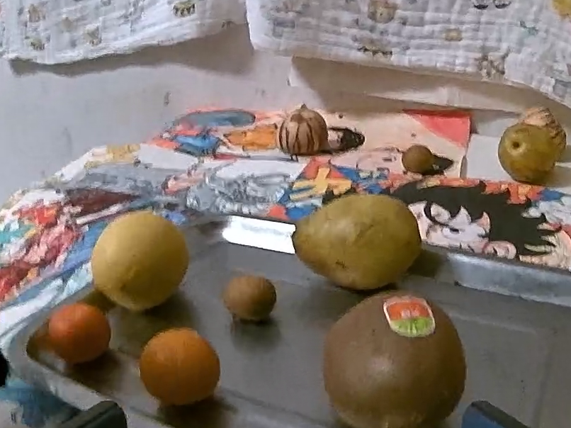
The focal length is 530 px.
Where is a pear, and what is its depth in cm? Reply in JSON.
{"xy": [358, 241], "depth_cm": 28.0}
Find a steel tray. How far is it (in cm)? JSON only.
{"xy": [537, 301], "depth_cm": 28.1}
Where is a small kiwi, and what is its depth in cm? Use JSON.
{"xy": [418, 157], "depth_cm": 46.1}
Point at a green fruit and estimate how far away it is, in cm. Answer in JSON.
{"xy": [526, 152], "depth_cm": 41.1}
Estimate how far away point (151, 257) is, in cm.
28.6
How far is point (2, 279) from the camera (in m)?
0.360
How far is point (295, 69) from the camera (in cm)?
58.5
